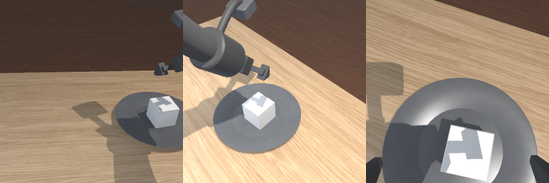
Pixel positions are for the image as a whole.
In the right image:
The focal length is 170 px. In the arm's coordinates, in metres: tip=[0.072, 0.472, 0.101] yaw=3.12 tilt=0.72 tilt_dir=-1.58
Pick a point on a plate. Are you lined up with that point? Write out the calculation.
Plate: at (428, 140)
Where the gripper would land if lowered vertically: (459, 153)
Offset right in the picture ≈ -0.050 m
Offset up in the picture ≈ 0.019 m
Picture right, in the arm's axes = (cos(yaw), sin(yaw)) = (cos(3.12), sin(3.12)) = (-1.000, 0.022)
Picture up, in the arm's axes = (-sin(yaw), cos(yaw)) = (-0.022, -1.000)
Move = offset right × picture right + offset up × picture up = -0.050 × (-1.000, 0.022) + 0.019 × (-0.022, -1.000) = (0.050, -0.020) m
Goal = tip + move = (0.072, 0.472) + (0.050, -0.020) = (0.122, 0.452) m
Length of the move = √(0.050² + (-0.020)²) = 0.054 m
Lined up (within 0.02 m)? 0.054 ≥ 0.02, so no
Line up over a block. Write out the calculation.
Block: at (467, 153)
Where the gripper would land if lowered vertically: (459, 153)
Offset right in the picture ≈ 0.011 m
Offset up in the picture ≈ 0.000 m
Picture right, in the arm's axes = (cos(yaw), sin(yaw)) = (cos(3.12), sin(3.12)) = (-1.000, 0.022)
Picture up, in the arm's axes = (-sin(yaw), cos(yaw)) = (-0.022, -1.000)
Move = offset right × picture right + offset up × picture up = 0.011 × (-1.000, 0.022) + 0.000 × (-0.022, -1.000) = (-0.011, 0.000) m
Goal = tip + move = (0.072, 0.472) + (-0.011, 0.000) = (0.061, 0.472) m
Length of the move = √((-0.011)² + 0.000²) = 0.011 m
Lined up to begin with (within 0.02 m)? 0.011 < 0.02, so yes
